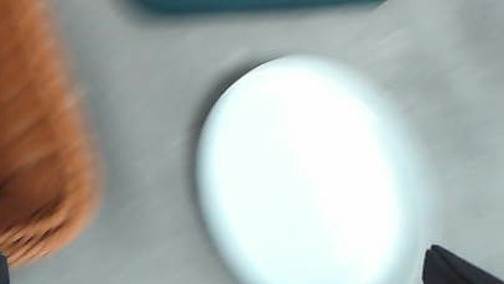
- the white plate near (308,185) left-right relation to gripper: right
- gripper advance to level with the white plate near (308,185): 25.9 cm
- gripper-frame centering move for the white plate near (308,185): right: 6.4 cm, then down: 10.8 cm
